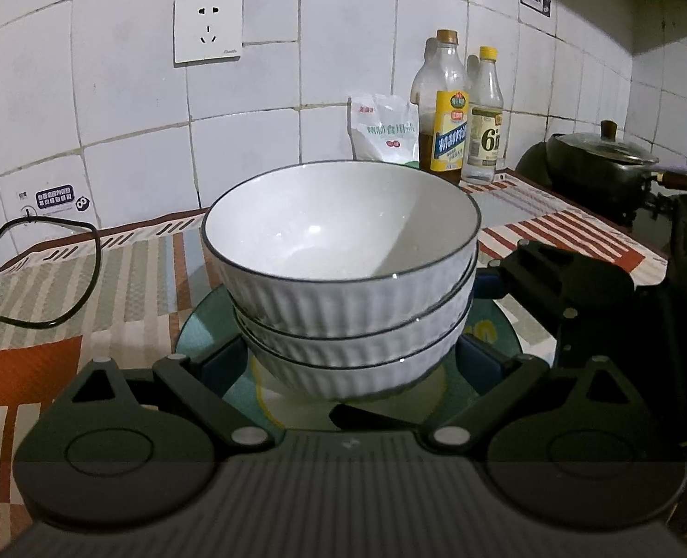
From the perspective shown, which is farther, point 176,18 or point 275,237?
point 176,18

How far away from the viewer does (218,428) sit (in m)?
0.063

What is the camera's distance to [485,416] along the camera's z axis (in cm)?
6.6

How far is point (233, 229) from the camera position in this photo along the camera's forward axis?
0.156 metres

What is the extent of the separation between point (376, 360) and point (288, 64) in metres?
0.421

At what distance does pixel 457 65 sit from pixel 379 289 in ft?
1.651

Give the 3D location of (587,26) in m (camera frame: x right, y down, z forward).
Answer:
(0.657, -0.663, 0.552)

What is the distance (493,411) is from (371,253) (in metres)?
0.134

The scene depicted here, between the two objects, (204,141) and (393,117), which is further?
(393,117)

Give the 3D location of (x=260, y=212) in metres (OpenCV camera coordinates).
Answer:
(-0.043, -0.034, 0.173)

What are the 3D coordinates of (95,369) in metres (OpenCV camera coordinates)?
(-0.068, 0.026, 0.075)

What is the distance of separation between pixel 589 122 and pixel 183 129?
1.028m

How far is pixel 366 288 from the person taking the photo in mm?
102

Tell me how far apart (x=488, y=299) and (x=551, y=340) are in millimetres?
97

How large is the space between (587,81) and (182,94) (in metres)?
0.977

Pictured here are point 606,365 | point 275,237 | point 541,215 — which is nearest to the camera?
point 606,365

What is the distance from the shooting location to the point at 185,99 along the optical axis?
35.8 cm

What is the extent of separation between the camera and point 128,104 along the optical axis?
1.068ft

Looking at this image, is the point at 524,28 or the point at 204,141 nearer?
the point at 204,141

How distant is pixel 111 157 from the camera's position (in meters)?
0.350

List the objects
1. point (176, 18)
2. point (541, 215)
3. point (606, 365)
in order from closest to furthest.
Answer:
point (606, 365), point (176, 18), point (541, 215)

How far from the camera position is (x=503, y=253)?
0.368m

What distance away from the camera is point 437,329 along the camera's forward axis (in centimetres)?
12.0
